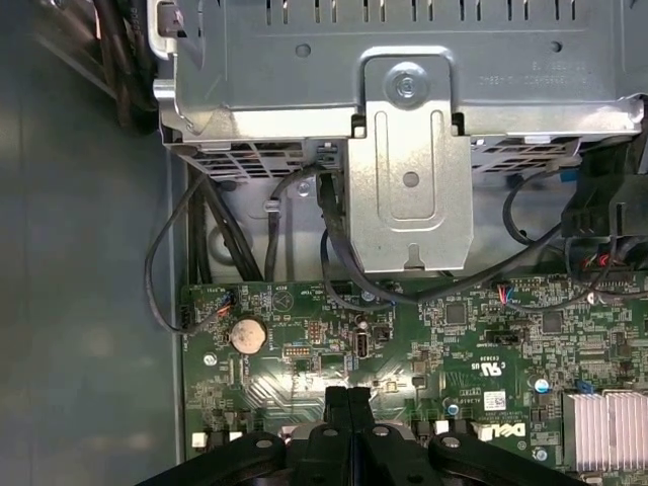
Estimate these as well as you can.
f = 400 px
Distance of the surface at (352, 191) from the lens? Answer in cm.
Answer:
16cm
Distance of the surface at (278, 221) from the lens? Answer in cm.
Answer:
25cm
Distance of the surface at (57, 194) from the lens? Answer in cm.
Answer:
13cm
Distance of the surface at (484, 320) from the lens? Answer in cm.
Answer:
24cm
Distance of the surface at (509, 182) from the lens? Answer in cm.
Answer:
25cm
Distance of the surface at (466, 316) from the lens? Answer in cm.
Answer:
24cm
